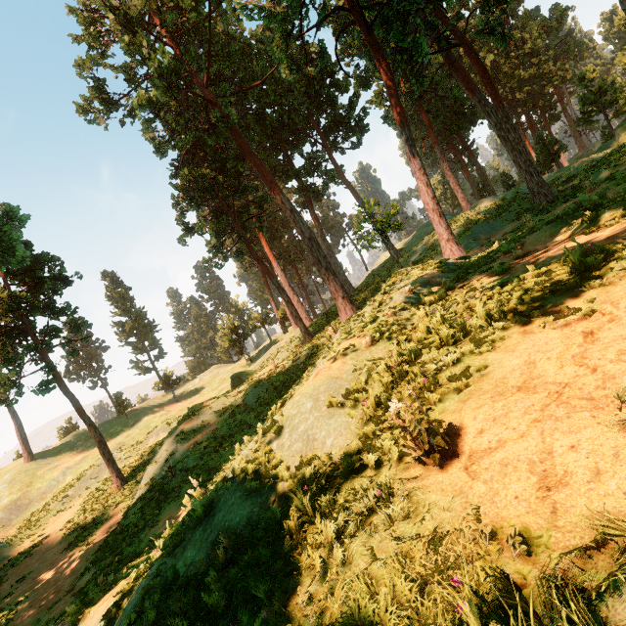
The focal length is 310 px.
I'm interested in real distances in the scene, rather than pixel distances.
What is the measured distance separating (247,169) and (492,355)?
37.9m

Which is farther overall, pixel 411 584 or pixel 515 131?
pixel 515 131

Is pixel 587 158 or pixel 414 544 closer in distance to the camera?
pixel 414 544

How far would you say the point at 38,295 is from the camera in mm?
24953

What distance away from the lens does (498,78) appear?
52438 mm

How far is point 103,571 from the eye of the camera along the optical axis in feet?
38.0

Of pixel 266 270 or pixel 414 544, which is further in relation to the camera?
pixel 266 270

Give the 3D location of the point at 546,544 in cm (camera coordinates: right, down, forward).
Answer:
(143, 142, 192)

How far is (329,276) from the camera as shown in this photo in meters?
22.7

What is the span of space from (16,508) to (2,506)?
169 cm

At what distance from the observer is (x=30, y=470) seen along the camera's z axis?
114ft

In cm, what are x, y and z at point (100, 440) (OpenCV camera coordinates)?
(-1544, 926, 2272)

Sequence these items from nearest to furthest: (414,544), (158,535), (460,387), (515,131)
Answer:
1. (414,544)
2. (460,387)
3. (158,535)
4. (515,131)

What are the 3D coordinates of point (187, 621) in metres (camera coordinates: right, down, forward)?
(-1.39, 3.42, 3.47)

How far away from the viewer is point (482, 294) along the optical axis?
7363 mm

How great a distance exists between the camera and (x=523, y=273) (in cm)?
746

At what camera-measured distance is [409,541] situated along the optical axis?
8.26 ft

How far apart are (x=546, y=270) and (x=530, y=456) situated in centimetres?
564

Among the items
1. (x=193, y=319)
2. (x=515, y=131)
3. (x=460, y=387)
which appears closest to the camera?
(x=460, y=387)

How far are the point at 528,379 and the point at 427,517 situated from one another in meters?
2.17

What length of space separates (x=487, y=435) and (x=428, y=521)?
112 centimetres

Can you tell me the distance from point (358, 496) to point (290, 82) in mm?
36094

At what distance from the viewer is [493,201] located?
33656 mm
